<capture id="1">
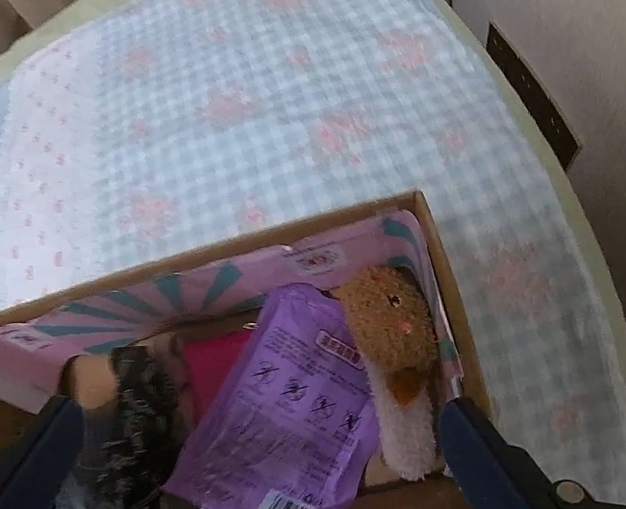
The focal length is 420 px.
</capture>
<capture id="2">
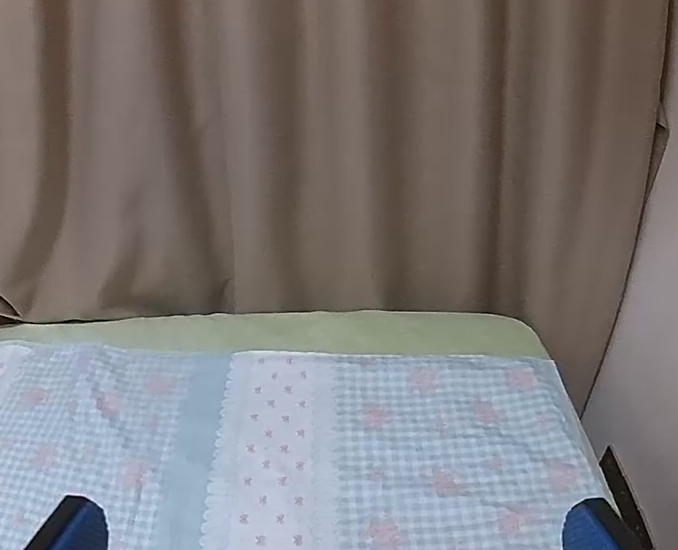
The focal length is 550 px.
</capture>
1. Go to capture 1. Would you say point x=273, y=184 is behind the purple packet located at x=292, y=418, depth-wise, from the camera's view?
yes
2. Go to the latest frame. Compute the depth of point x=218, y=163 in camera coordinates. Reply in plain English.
Looking through the camera, point x=218, y=163 is about 36.8 in away.
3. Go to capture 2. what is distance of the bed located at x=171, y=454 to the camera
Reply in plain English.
The estimated depth of the bed located at x=171, y=454 from the camera is 28.0 in.
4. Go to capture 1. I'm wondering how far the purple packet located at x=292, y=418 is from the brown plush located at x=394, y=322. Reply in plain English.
From the brown plush located at x=394, y=322 to the purple packet located at x=292, y=418 it is 3.1 in.
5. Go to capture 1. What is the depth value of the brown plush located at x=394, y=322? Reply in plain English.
Judging by eye, the brown plush located at x=394, y=322 is 8.7 in from the camera.
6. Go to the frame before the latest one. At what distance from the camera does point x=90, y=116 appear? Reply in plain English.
Seen from the camera, point x=90, y=116 lies at a depth of 15.5 in.
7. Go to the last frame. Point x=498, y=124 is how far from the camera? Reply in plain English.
Point x=498, y=124 sits 35.2 in from the camera.
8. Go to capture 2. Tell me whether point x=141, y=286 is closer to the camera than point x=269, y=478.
no
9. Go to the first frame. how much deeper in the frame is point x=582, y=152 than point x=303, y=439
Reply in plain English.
From the viewpoint, point x=582, y=152 is farther than point x=303, y=439 by approximately 9.5 in.
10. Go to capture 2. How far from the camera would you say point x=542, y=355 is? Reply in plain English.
Looking through the camera, point x=542, y=355 is about 36.4 in away.
